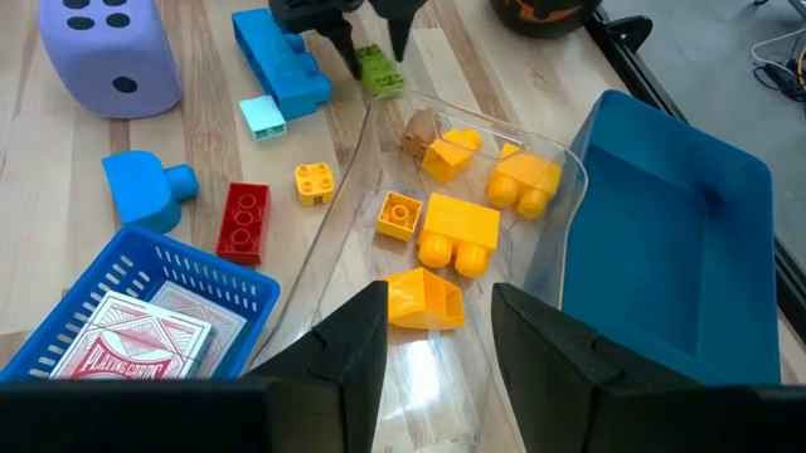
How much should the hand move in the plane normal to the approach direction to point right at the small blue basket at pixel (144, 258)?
19.2 cm left; 6.2 cm down.

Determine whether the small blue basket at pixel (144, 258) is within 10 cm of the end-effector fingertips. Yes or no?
No.

